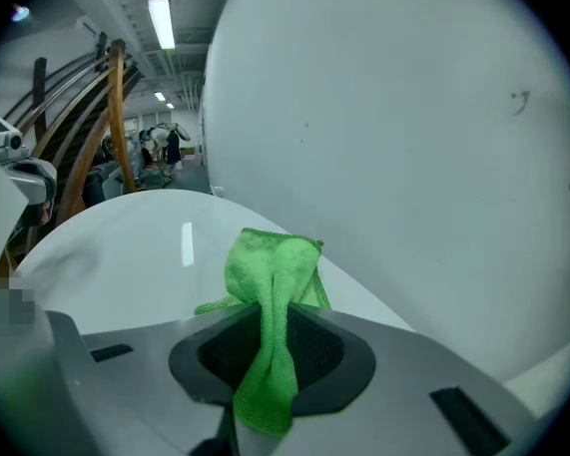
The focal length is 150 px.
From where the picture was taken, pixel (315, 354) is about 7.0 cm away.
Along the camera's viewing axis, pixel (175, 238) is 17.7 cm out.
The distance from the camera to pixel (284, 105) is 24.2 cm.
